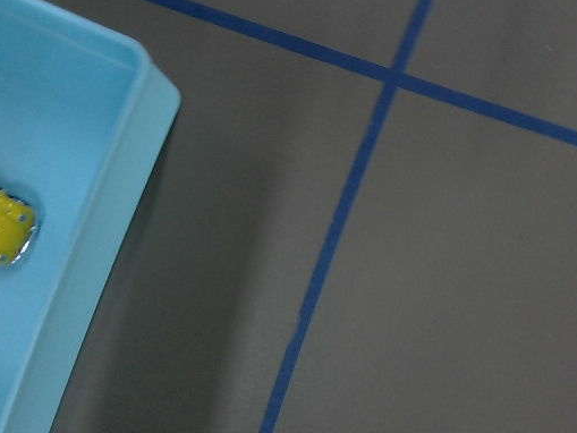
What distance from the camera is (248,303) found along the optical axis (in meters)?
0.39

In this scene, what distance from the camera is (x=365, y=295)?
0.38m

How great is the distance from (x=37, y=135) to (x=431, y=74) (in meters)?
0.29

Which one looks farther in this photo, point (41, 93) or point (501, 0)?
point (41, 93)

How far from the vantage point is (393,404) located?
1.280 feet

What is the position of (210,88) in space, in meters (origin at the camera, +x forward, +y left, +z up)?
(0.379, 0.056, 0.092)

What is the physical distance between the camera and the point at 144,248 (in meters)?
0.39

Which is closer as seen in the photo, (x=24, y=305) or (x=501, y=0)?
(x=501, y=0)

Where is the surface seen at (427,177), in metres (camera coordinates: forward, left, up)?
(0.373, -0.100, 0.028)

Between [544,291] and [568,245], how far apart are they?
3.7 centimetres

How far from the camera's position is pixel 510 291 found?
1.231 feet

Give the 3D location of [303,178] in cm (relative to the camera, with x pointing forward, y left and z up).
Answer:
(37.9, -1.1, 2.8)

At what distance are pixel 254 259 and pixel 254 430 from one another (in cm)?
13.2

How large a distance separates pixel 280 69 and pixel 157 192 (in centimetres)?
12.7

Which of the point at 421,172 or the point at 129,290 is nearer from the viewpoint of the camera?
the point at 421,172

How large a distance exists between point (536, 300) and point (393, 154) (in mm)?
149

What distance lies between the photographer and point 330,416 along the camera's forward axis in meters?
0.40

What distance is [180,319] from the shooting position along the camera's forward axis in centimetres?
39.6

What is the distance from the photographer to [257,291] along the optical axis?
0.39m

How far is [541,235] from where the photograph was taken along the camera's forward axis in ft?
1.22

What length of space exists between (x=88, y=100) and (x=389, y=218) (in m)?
0.23
